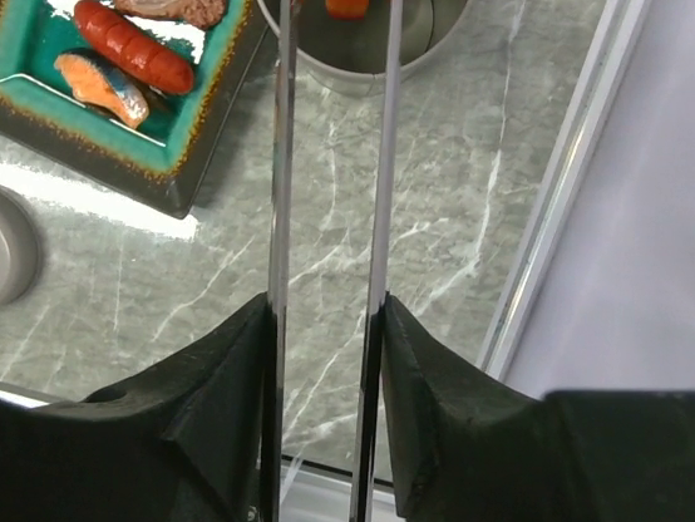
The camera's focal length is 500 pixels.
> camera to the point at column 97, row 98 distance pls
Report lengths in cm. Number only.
34.5
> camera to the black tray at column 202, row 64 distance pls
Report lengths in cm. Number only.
35.4
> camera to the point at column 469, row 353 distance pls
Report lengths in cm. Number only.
42.8
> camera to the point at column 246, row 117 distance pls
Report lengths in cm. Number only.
37.7
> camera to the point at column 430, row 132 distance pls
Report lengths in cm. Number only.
37.8
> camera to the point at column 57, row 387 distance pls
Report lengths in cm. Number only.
44.4
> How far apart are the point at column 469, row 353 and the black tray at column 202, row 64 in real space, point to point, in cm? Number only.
31.5
